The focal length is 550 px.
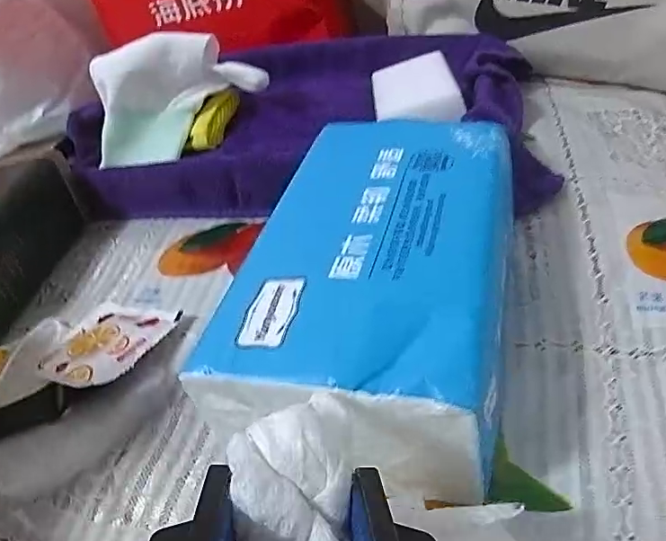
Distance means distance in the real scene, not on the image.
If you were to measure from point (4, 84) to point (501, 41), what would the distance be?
0.456m

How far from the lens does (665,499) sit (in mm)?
145

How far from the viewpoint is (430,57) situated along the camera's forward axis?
1.127ft

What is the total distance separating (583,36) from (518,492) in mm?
353

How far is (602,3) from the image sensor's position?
348 mm

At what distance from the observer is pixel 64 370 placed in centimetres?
23.1

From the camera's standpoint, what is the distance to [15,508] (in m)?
0.186

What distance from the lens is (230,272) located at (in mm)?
284

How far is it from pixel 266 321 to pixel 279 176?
14.9 centimetres

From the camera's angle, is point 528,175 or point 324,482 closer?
point 324,482

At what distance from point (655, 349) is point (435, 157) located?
0.116 metres

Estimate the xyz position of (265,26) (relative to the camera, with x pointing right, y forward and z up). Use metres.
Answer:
(-0.057, 0.464, 0.222)

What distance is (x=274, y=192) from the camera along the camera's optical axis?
303mm

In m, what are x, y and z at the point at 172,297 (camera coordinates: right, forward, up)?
(-0.083, 0.277, -0.013)

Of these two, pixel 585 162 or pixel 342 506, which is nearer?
pixel 342 506

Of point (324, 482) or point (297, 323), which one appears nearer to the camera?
point (324, 482)

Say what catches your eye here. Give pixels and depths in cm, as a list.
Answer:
- blue tissue pack [372,289]: 16.1 cm
- white tissue [296,505]: 10.9 cm

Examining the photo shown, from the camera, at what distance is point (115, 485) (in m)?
0.190
